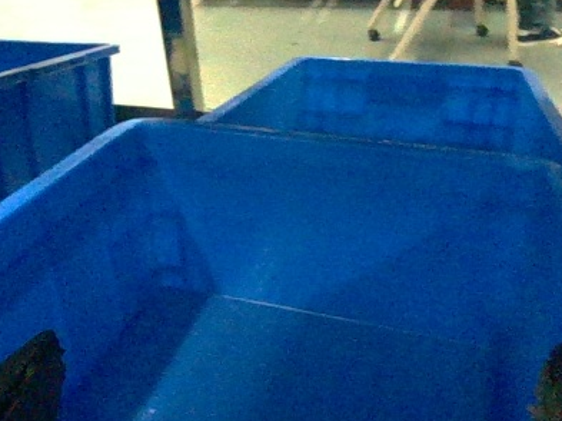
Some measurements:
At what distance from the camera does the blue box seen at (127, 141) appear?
0.441 metres
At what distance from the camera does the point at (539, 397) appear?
0.103 metres
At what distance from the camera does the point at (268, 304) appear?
0.502 metres
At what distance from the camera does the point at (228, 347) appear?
0.458 metres
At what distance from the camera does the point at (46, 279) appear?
0.358 metres
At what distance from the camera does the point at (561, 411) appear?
0.095 metres
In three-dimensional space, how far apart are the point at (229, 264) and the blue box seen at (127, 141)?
0.136 metres
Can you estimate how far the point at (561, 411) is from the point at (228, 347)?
0.382 metres
